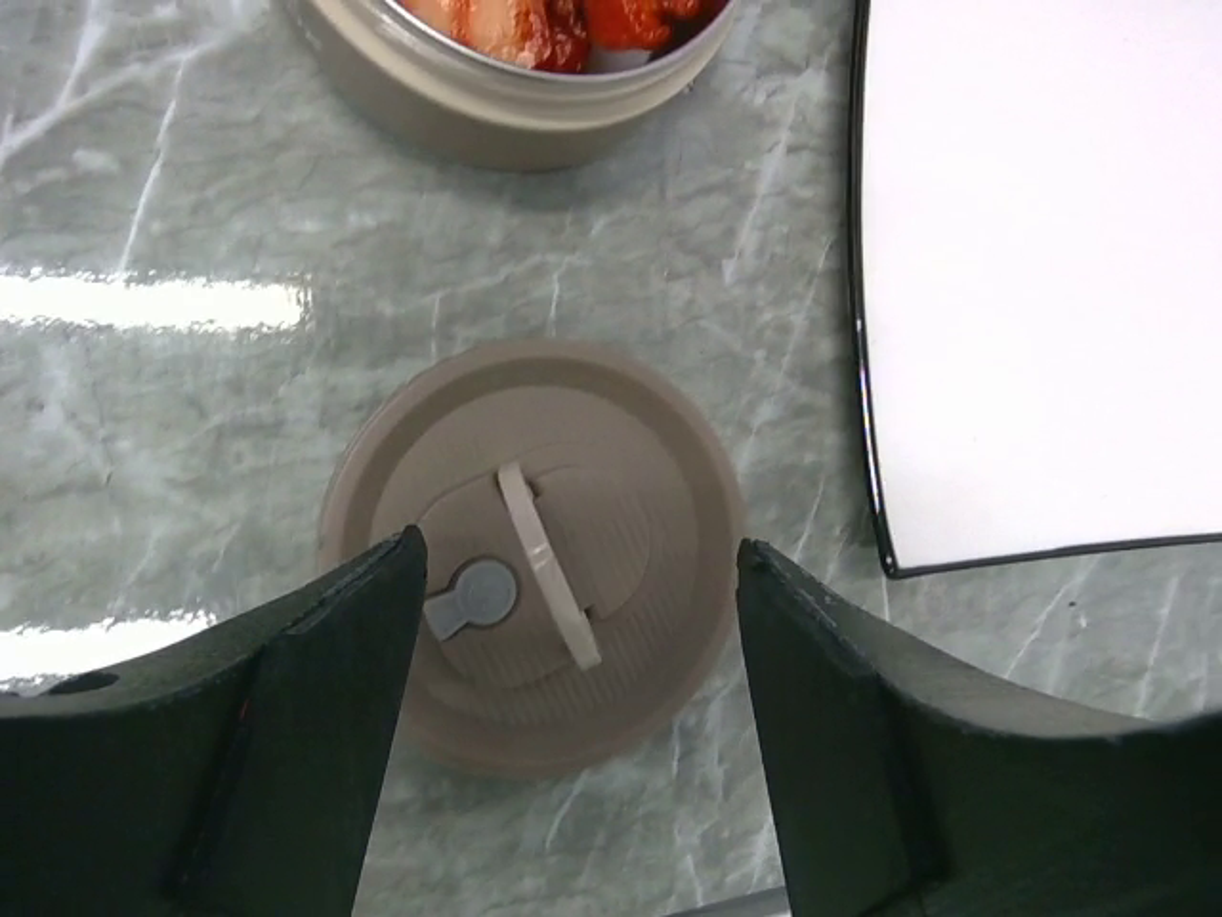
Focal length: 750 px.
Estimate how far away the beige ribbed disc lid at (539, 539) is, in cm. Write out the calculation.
Physical span ≈ 11.4 cm
Opposite edges: (446, 361), (642, 737)
Apparent span = √((642 - 446)² + (737 - 361)²) = 424 px
Distance from the camera = focal length × physical span / apparent span = 750 × 11.4 / 424 = 20.2 cm
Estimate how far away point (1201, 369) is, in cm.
28.5
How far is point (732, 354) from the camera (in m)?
0.231
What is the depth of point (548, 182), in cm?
21.0
